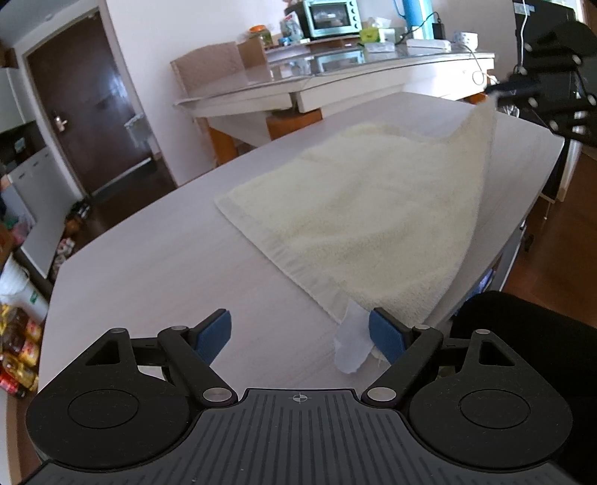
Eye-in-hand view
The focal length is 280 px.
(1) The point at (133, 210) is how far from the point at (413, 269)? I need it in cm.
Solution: 230.7cm
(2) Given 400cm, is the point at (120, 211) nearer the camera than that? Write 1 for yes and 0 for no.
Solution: 1
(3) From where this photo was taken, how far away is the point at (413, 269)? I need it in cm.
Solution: 18.9cm
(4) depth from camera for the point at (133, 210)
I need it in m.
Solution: 1.974m
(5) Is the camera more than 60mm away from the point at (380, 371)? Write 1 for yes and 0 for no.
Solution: 1
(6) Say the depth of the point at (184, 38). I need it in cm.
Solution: 130.6cm
